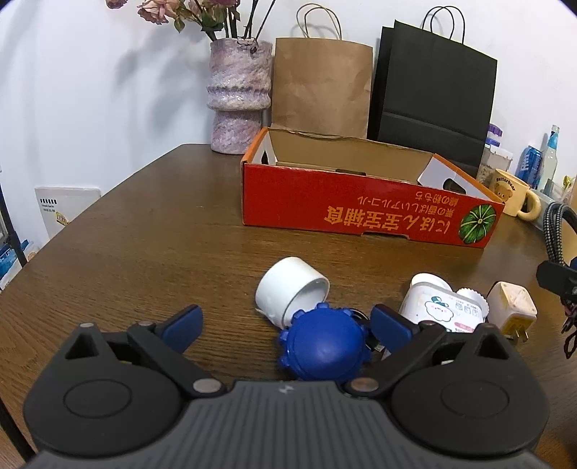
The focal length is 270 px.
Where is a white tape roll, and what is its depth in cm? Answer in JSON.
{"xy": [291, 285], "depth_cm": 15.9}
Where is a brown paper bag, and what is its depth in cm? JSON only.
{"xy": [321, 85], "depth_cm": 47.8}
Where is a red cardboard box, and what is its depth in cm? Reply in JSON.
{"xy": [301, 181], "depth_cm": 25.7}
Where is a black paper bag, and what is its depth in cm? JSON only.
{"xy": [433, 90], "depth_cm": 41.3}
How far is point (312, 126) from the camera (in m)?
0.52
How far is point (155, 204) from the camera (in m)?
0.32
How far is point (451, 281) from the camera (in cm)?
23.8
